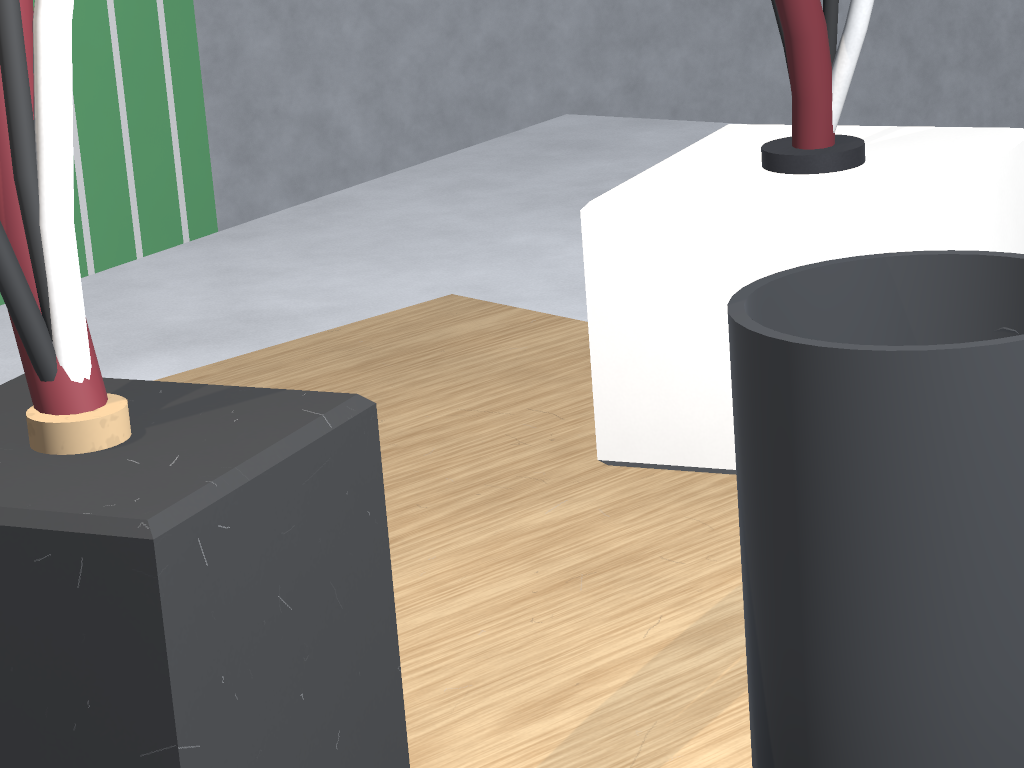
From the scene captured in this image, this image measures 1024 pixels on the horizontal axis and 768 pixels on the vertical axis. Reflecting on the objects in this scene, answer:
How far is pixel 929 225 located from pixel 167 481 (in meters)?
0.307

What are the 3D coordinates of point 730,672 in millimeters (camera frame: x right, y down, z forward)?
(45, 60, 556)

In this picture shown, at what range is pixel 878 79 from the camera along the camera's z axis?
459.8 centimetres

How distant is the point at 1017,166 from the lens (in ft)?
2.344

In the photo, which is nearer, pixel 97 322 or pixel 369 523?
pixel 369 523

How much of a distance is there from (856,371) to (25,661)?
0.488 ft

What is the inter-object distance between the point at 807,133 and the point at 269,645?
1.097 feet

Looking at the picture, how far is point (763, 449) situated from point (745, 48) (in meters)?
4.036

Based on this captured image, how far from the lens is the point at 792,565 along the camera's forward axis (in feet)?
1.530

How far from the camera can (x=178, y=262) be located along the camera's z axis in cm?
96.7

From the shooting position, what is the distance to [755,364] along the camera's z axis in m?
0.463

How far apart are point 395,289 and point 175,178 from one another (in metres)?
0.442

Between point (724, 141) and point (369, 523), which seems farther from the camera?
point (724, 141)

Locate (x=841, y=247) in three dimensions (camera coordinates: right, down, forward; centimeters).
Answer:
(8.0, -3.3, 64.9)

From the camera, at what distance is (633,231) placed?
2.202 feet

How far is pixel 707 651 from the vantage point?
1.865 ft

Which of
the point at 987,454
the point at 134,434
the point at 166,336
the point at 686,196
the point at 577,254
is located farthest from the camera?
the point at 577,254

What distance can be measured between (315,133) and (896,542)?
367.4 centimetres

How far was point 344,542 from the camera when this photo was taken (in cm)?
41.3

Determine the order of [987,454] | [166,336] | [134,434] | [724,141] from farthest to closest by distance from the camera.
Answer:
[166,336]
[724,141]
[987,454]
[134,434]

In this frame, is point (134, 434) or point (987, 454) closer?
point (134, 434)

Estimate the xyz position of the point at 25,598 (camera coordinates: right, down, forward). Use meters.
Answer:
(-0.069, 0.030, 0.377)

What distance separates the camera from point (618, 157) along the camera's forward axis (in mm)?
1090
